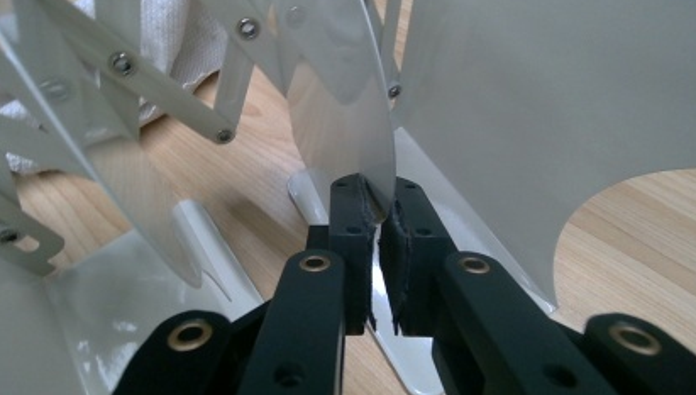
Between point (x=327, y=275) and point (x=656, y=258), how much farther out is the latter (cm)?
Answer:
Relative to the camera, point (x=656, y=258) is deeper than point (x=327, y=275) by 13.1 centimeters.
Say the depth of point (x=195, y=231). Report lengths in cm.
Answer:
The camera is separated from point (x=195, y=231) by 20.2 centimeters.
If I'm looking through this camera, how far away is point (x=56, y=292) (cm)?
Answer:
The camera is separated from point (x=56, y=292) by 18.4 centimeters.
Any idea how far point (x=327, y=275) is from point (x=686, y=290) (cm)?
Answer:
Taking depth into account, point (x=327, y=275) and point (x=686, y=290) are 21.8 centimeters apart.
